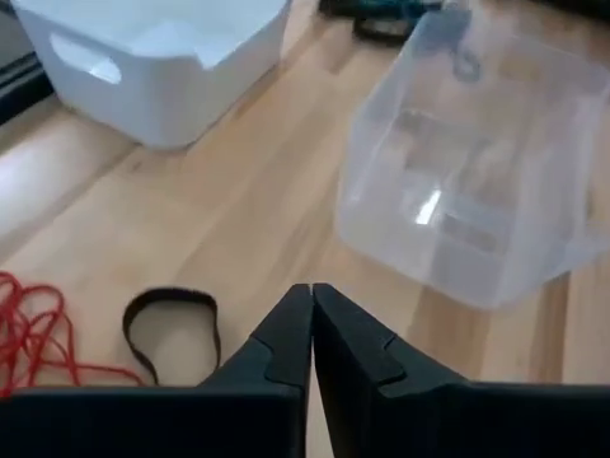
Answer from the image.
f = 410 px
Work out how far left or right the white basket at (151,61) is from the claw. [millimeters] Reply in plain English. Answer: The lateral move that lines the hand up with the white basket at (151,61) is 83 mm to the left.
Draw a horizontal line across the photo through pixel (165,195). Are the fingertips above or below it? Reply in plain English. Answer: In the photo, the fingertips are below pixel (165,195).
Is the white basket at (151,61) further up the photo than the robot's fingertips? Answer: Yes.
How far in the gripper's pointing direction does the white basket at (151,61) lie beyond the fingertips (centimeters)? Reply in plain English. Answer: The approach depth from the fingertips to the white basket at (151,61) is about 15.9 cm.
